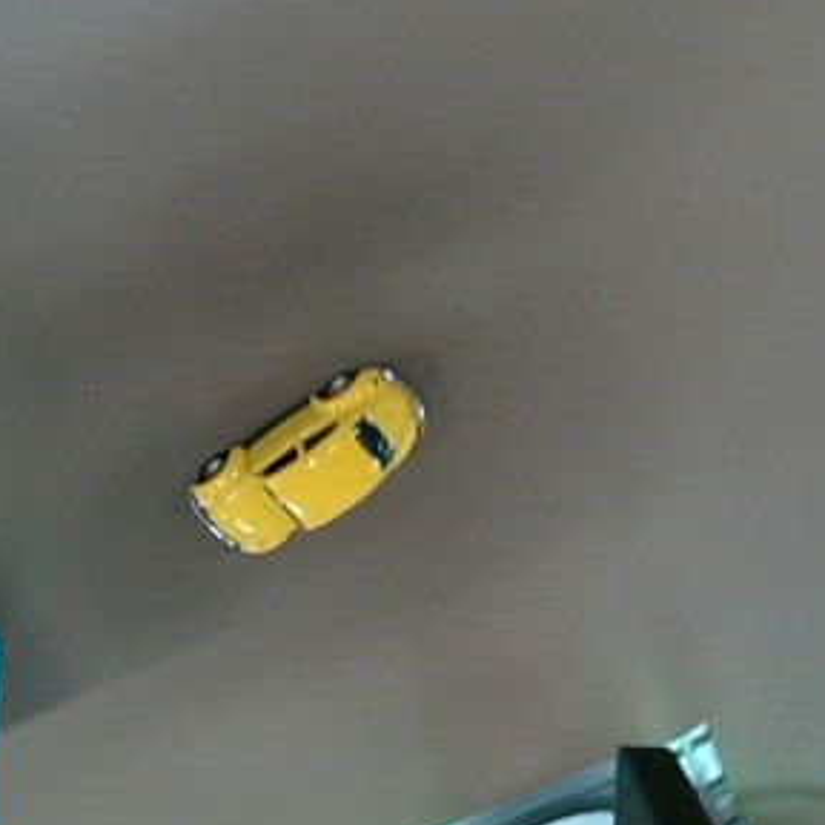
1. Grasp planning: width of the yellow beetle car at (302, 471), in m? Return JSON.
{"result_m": 0.049}
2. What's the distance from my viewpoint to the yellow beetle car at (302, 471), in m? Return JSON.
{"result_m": 0.477}
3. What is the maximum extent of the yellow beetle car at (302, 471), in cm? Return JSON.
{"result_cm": 10.8}
